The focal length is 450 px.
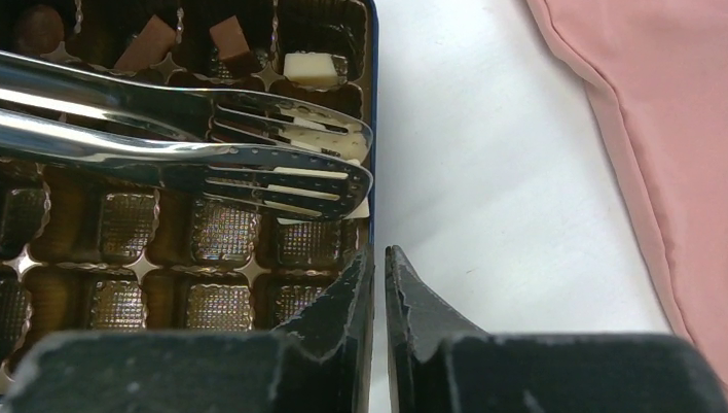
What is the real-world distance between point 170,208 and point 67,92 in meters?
0.074

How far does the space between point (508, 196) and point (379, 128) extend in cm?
8.5

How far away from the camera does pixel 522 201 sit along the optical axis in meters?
0.257

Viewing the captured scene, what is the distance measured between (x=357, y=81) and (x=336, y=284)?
0.121m

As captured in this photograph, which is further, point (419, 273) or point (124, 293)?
point (419, 273)

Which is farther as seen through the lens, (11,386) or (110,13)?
(110,13)

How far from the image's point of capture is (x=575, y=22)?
10.19 inches

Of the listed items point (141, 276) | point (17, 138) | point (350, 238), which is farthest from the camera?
point (350, 238)

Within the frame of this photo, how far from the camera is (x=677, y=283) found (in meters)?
0.243

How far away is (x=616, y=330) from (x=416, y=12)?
0.223 metres

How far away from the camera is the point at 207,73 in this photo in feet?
0.721

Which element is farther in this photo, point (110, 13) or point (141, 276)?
point (110, 13)

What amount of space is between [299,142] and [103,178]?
0.108 meters

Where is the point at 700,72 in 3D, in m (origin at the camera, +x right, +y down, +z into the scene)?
(0.205, -0.081, 0.259)

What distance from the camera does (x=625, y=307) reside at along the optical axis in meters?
0.253

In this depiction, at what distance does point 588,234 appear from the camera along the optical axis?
0.848 ft

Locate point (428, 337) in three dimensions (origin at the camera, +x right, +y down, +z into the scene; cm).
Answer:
(1.1, 2.2, 7.4)

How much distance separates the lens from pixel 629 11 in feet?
0.866

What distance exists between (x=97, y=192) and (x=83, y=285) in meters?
0.043

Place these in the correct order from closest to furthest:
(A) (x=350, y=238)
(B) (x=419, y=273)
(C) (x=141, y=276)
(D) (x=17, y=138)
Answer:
(D) (x=17, y=138) → (C) (x=141, y=276) → (A) (x=350, y=238) → (B) (x=419, y=273)

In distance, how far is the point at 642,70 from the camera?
262mm

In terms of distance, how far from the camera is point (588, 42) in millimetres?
260

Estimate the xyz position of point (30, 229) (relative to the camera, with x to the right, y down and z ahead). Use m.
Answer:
(-0.157, 0.011, 0.215)
